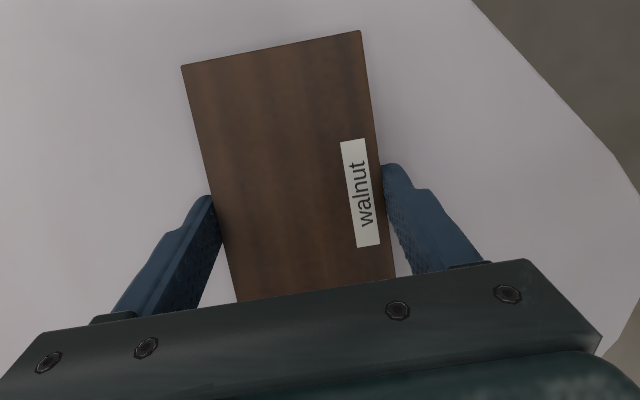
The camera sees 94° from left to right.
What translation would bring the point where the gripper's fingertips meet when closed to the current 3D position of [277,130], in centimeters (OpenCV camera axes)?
(-0.9, -2.9, -1.8)

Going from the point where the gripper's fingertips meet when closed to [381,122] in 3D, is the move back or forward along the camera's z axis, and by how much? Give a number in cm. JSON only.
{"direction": "forward", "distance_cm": 3.4}

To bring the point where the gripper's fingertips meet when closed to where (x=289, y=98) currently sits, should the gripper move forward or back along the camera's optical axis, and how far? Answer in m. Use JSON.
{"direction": "back", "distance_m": 0.020}

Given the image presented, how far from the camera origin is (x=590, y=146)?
18.7 cm

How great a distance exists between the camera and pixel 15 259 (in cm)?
20.8

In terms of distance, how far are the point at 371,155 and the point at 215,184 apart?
73 mm

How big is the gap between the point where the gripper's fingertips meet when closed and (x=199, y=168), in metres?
0.082

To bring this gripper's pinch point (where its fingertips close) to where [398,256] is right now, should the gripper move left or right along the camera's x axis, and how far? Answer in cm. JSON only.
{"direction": "right", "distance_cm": 6.3}

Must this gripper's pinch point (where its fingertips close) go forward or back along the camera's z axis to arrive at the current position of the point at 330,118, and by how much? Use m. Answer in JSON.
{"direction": "back", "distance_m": 0.019}

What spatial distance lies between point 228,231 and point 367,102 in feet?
0.286

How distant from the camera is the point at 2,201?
20.1cm

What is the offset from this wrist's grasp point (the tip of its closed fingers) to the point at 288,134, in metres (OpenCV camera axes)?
(-0.004, -0.028, -0.018)

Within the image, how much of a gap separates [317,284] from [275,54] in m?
0.107

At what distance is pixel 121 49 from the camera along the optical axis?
182mm

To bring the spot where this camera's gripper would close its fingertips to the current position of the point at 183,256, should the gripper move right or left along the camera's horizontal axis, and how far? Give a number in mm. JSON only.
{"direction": "left", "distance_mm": 39}

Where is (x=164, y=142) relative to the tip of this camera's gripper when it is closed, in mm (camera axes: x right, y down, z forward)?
(-89, -35, 39)

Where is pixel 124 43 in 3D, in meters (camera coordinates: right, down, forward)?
(-0.118, -0.095, 0.182)

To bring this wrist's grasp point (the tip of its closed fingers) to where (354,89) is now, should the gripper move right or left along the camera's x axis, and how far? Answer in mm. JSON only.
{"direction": "right", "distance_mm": 25}

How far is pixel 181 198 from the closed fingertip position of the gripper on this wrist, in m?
0.093

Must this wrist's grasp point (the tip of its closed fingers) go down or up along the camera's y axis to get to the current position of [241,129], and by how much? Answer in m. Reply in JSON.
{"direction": "up", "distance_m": 0.030}
